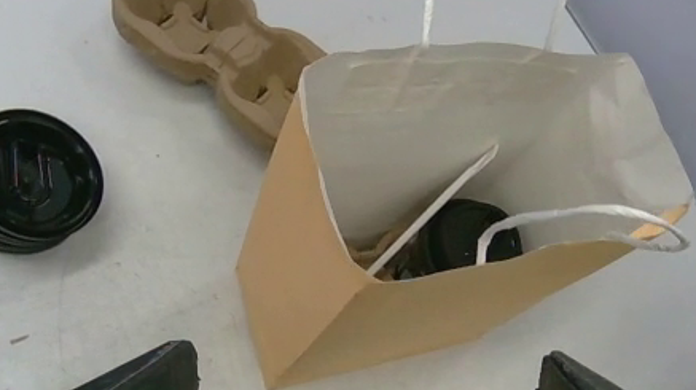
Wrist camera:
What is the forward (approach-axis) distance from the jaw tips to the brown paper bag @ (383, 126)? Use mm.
Approx. 239 mm.
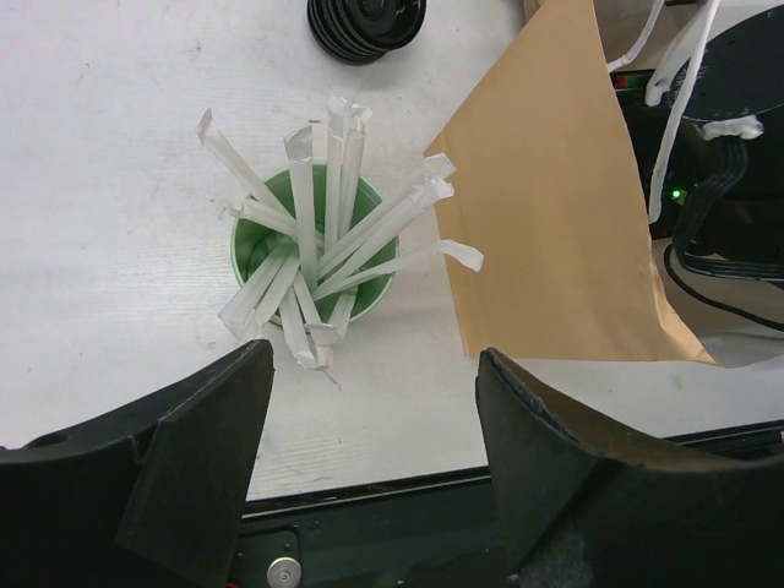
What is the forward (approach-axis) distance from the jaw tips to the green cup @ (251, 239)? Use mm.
Approx. 155 mm.
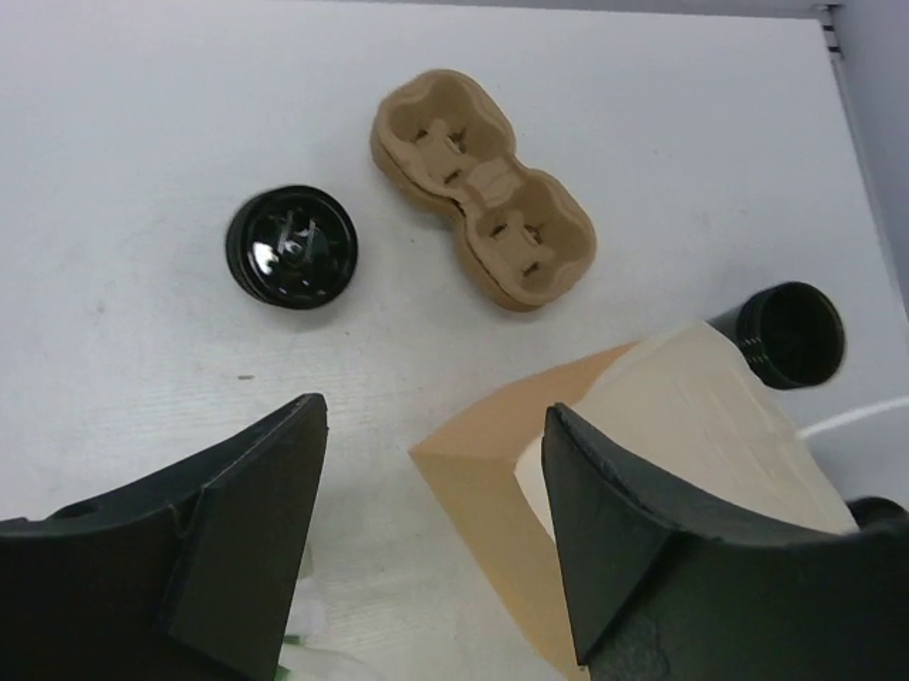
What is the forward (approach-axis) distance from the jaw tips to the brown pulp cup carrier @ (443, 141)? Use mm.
Approx. 374 mm.
